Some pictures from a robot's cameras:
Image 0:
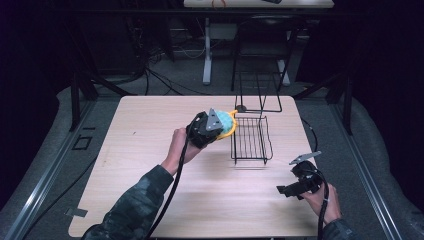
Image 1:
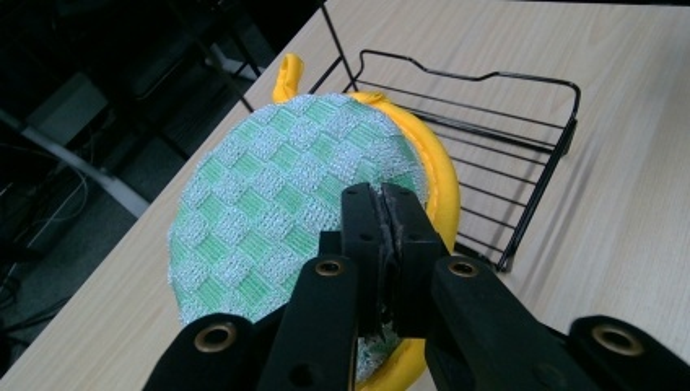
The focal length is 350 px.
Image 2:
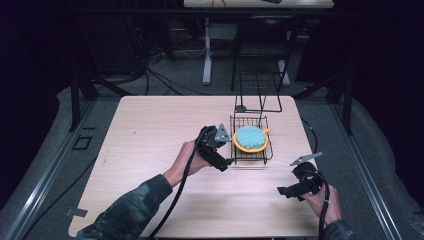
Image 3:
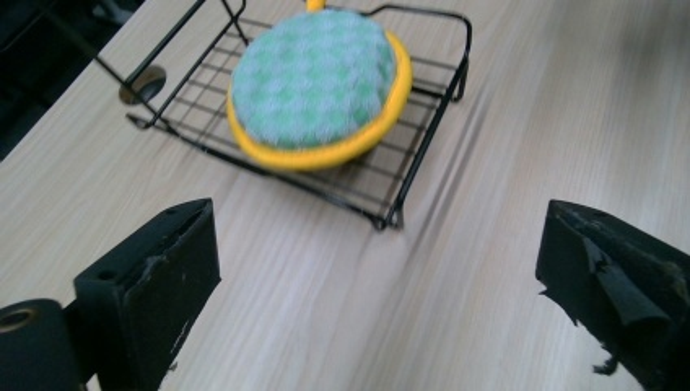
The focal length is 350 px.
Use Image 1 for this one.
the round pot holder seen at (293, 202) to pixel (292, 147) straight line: 1.0 inches
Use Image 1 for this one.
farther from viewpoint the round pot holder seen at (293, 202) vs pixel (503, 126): Pixel (503, 126)
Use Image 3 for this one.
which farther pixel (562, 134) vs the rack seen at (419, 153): Pixel (562, 134)
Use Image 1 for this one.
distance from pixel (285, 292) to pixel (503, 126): 10.5 inches
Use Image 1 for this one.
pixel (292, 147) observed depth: 5.3 inches
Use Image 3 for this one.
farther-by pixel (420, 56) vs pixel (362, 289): 2.7 inches
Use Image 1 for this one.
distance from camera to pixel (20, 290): 55.2 inches
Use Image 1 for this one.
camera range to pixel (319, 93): 16.3 inches
